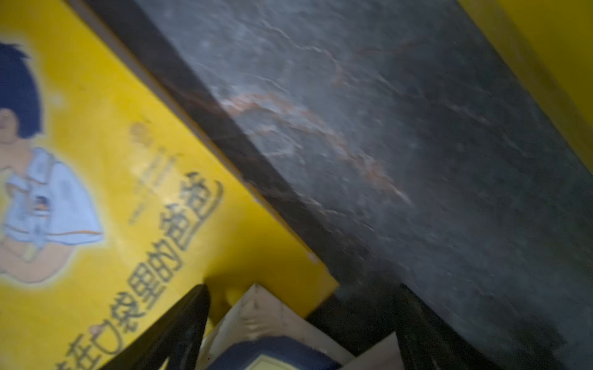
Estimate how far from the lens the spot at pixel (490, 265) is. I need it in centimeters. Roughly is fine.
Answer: Maybe 12 centimeters.
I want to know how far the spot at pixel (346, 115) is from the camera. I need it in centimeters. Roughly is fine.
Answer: Somewhere near 10 centimeters.
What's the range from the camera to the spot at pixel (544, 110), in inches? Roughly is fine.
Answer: Looks like 4 inches.
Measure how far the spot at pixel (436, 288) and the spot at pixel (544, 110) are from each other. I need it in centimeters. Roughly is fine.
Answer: Around 10 centimeters.
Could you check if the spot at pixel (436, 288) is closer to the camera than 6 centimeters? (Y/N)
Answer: N
